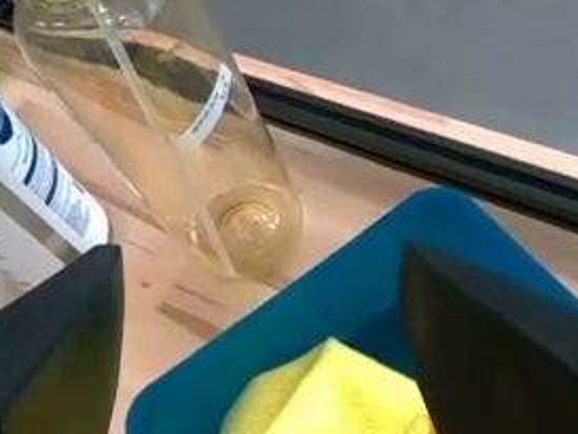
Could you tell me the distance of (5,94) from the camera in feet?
1.770

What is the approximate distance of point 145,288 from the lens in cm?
42.1

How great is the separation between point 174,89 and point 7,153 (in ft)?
0.388

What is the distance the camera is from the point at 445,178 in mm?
407

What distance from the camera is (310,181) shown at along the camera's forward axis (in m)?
0.431

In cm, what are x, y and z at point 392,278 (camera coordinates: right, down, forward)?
(5.0, 3.0, 35.5)

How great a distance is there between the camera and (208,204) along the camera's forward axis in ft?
1.150

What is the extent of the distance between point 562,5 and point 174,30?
4.913ft

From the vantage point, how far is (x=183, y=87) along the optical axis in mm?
270

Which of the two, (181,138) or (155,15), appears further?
(181,138)

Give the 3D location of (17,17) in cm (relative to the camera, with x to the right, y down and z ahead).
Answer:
(-10.4, -7.6, 24.8)

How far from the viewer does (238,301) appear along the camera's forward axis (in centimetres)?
40.7

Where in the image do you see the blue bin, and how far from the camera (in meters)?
(468, 229), 0.328 meters

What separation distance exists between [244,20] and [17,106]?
1333mm

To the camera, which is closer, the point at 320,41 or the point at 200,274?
the point at 200,274

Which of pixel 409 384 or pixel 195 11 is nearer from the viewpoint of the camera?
pixel 195 11

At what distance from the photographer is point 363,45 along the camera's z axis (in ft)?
5.363

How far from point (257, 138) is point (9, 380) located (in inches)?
10.96
